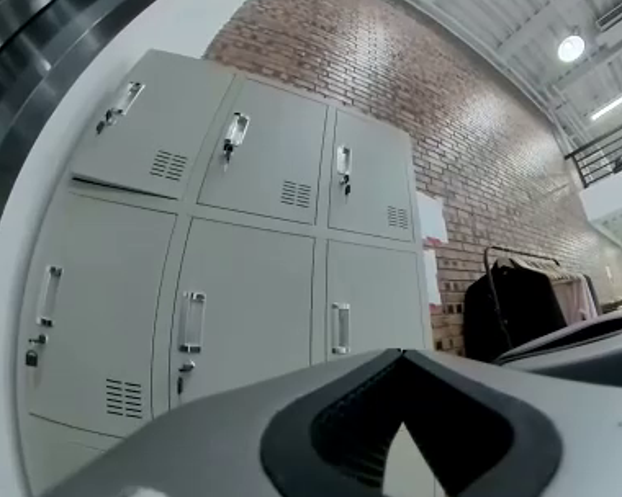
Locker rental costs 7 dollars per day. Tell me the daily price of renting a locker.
Renting a locker costs 7 dollars per day.

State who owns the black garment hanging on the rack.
Can't tell from the photo

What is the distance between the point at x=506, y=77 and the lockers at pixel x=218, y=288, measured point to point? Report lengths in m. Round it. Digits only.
5.4

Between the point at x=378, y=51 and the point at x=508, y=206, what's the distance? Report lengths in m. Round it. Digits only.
1.8

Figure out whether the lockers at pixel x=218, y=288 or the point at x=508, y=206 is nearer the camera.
lockers at pixel x=218, y=288

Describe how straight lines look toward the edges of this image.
Curved, as with a wide-angle lens

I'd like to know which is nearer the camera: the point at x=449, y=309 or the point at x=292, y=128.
point at x=292, y=128

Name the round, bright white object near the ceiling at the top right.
A ceiling light

